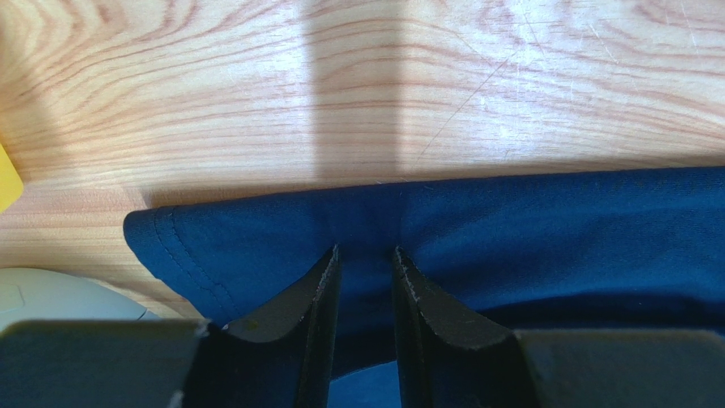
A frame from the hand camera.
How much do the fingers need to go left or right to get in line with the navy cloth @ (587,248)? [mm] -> Looks like 84 mm right.
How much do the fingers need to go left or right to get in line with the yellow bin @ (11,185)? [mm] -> Looks like 130 mm left.
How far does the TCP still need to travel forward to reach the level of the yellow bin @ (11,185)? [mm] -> It's 10 mm.
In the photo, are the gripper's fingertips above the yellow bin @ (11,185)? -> No.
